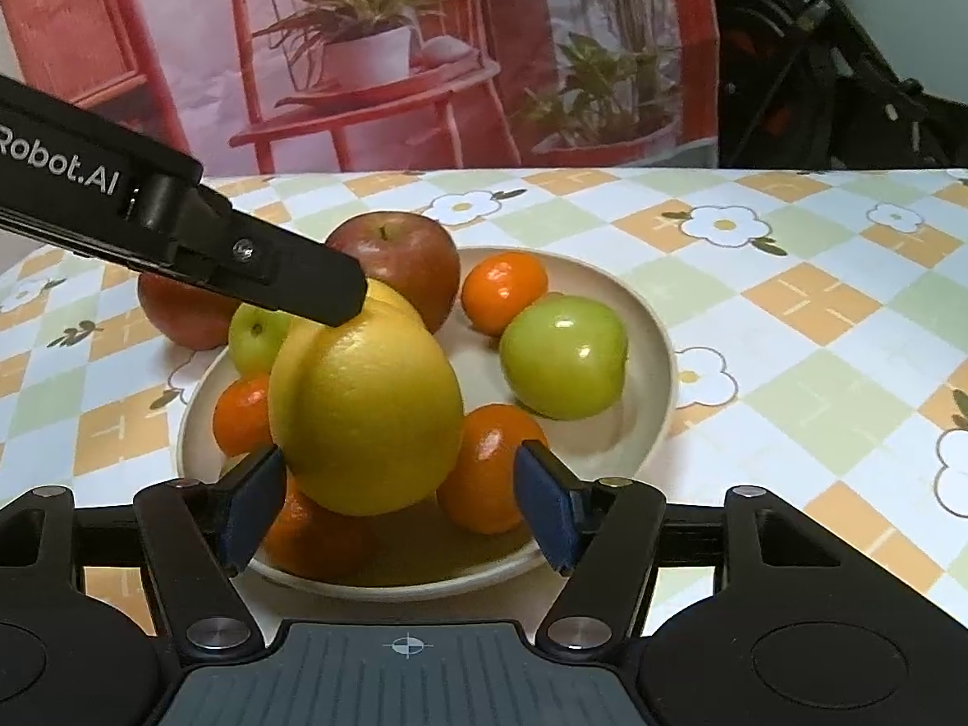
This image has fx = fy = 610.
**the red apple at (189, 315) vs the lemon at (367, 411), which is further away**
The red apple is the more distant one.

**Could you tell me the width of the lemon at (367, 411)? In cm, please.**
4.4 cm or so.

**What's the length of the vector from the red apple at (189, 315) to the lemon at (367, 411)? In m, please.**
roughly 0.203 m

